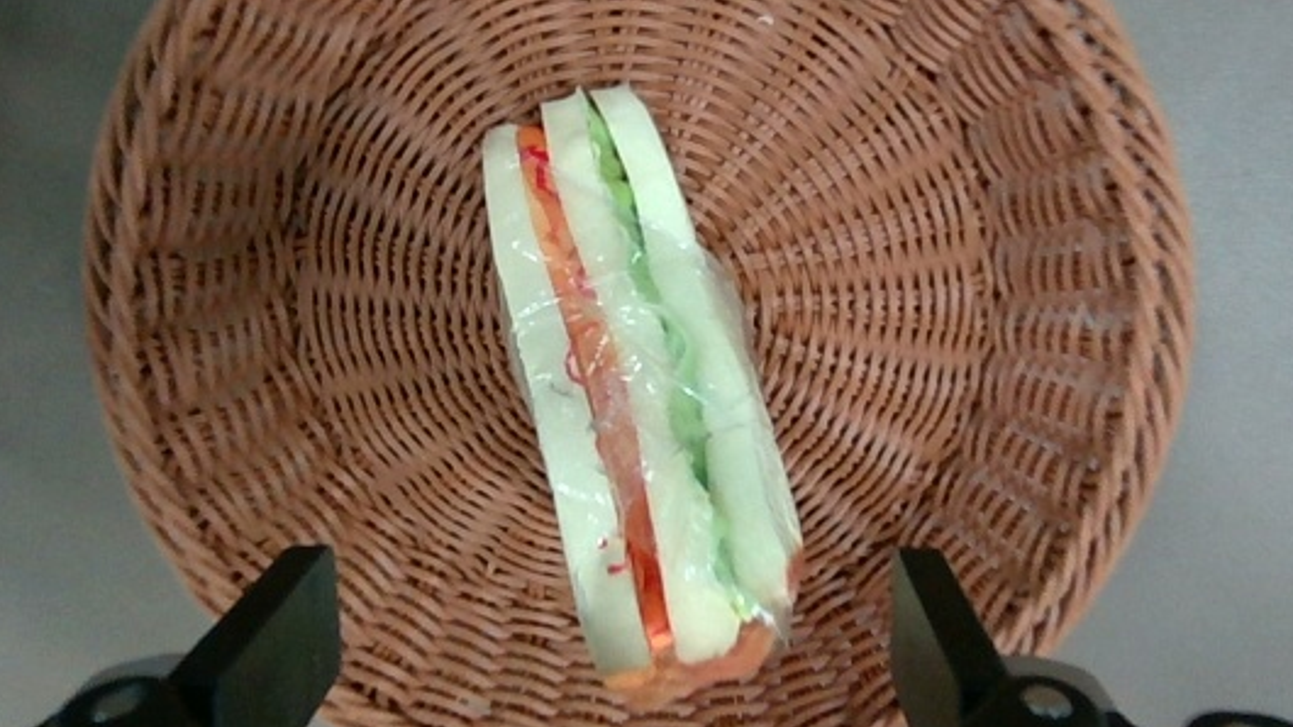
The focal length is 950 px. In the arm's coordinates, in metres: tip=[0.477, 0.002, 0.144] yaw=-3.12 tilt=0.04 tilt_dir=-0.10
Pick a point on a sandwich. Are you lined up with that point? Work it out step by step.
Sandwich: at (633, 367)
Going straight down, the gripper lands at: (641, 477)
Gap right in the image ≈ -0.003 m
Gap up in the image ≈ 0.019 m
Image right, in the arm's axes = (cos(yaw), sin(yaw)) = (cos(-3.12), sin(-3.12)) = (-1.000, -0.022)
Image up, in the arm's axes = (-sin(yaw), cos(yaw)) = (0.022, -1.000)
Move = gap right × image right + gap up × image up = -0.003 × (-1.000, -0.022) + 0.019 × (0.022, -1.000) = (0.003, -0.019) m
Goal = tip + move = (0.477, 0.002) + (0.003, -0.019) = (0.480, -0.017) m
Length of the move = √(0.003² + (-0.019)²) = 0.019 m
Lined up (within 0.02 m)? 0.019 < 0.02, so yes
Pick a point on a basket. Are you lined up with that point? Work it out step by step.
Basket: at (894, 89)
Going straight down, the gripper lands at: (641, 477)
Gap right in the image ≈ 0.067 m
Gap up in the image ≈ 0.082 m
Image right, in the arm's axes = (cos(yaw), sin(yaw)) = (cos(-3.12), sin(-3.12)) = (-1.000, -0.022)
Image up, in the arm's axes = (-sin(yaw), cos(yaw)) = (0.022, -1.000)
Move = gap right × image right + gap up × image up = 0.067 × (-1.000, -0.022) + 0.082 × (0.022, -1.000) = (-0.065, -0.083) m
Goal = tip + move = (0.477, 0.002) + (-0.065, -0.083) = (0.412, -0.081) m
Length of the move = √((-0.065)² + (-0.083)²) = 0.105 m
Lined up (within 0.02 m)? 0.105 ≥ 0.02, so no
